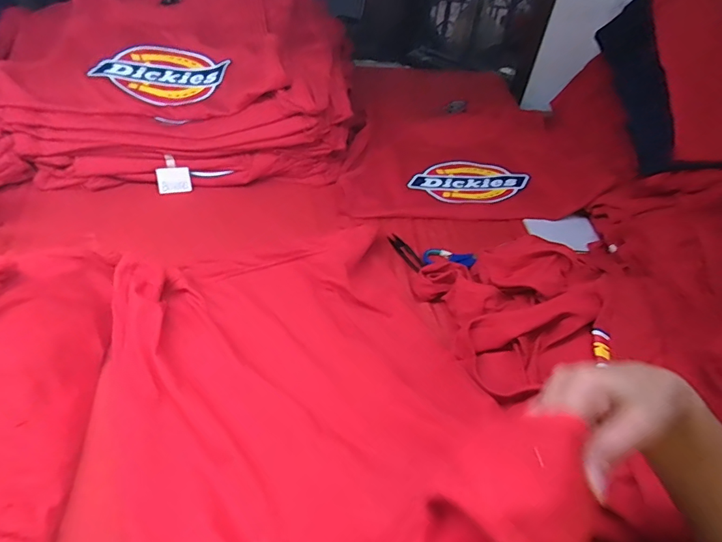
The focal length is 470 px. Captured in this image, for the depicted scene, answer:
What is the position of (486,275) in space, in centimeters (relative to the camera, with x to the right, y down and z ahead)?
(17.7, 0.7, 65.7)

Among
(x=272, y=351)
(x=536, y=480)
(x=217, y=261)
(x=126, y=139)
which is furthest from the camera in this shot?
(x=126, y=139)

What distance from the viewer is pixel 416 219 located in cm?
80.7

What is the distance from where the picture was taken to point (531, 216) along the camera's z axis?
82.2cm

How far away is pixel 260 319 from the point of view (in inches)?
25.52

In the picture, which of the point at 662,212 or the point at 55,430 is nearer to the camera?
the point at 55,430

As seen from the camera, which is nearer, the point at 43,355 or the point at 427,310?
the point at 43,355

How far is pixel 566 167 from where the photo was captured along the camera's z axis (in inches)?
33.67

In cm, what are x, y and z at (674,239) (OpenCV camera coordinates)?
(46.6, -4.7, 69.1)

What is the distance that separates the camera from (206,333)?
0.607 m

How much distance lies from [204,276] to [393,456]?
38.2cm

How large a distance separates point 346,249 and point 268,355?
20.1 centimetres

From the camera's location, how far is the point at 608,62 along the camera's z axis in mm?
842

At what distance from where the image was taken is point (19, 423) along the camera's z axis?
1.606ft

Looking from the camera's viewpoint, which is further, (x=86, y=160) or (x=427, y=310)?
(x=86, y=160)

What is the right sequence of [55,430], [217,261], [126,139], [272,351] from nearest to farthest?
[55,430] → [272,351] → [217,261] → [126,139]

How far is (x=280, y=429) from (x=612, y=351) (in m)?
0.399

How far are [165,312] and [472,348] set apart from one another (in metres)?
0.406

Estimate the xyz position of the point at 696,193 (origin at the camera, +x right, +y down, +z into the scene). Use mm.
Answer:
(500, -115, 692)

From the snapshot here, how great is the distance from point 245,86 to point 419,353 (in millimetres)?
518

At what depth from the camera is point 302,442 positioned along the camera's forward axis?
0.529m

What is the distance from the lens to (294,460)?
1.676 feet

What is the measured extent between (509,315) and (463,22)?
1.225 meters
